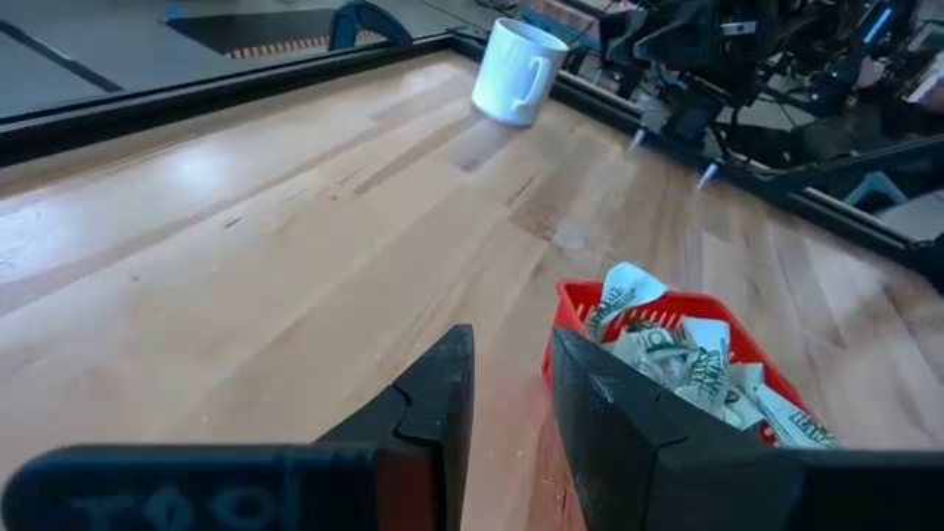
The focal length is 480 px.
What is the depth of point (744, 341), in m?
0.26
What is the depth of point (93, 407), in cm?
18.1
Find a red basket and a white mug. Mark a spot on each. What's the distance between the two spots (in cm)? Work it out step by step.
Red basket: pixel (578, 292), depth ≈ 25.4 cm
White mug: pixel (525, 52), depth ≈ 50.6 cm
Offset in the image plane ≈ 24.4 cm
Depth offset = 50.6 - 25.4 = 25.2 cm
Distance = √(offset in the image plane² + depth offset²) = √(24.4² + 25.2²) = 35.1 cm
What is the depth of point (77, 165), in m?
0.28
